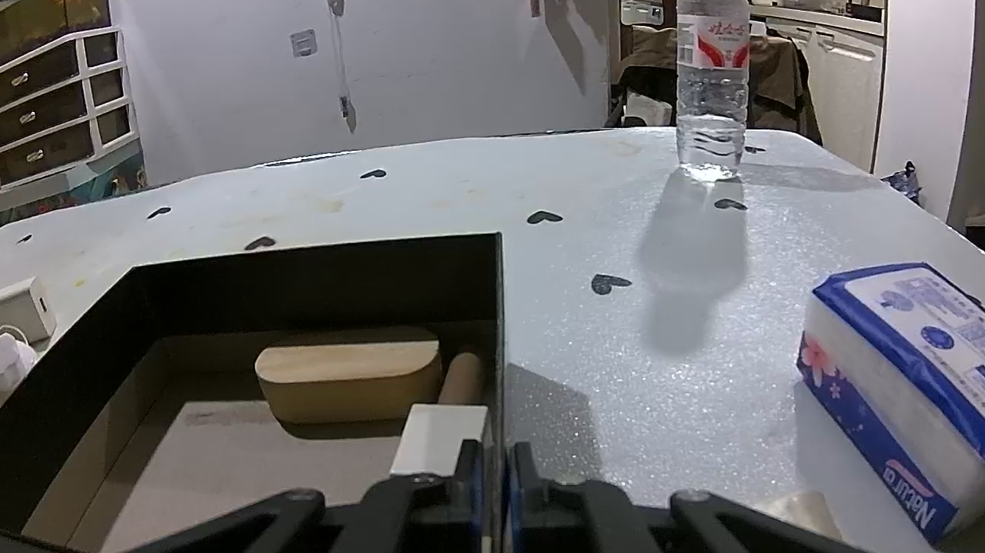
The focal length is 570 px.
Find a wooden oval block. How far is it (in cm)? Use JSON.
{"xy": [351, 384], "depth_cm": 23.3}
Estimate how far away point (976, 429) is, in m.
0.137
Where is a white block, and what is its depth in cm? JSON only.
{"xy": [443, 437], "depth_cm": 20.4}
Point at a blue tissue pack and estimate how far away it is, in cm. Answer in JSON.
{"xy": [938, 395], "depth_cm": 15.5}
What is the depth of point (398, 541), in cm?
7.2
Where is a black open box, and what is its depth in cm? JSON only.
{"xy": [260, 273], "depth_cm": 25.5}
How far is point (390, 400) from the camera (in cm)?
23.8
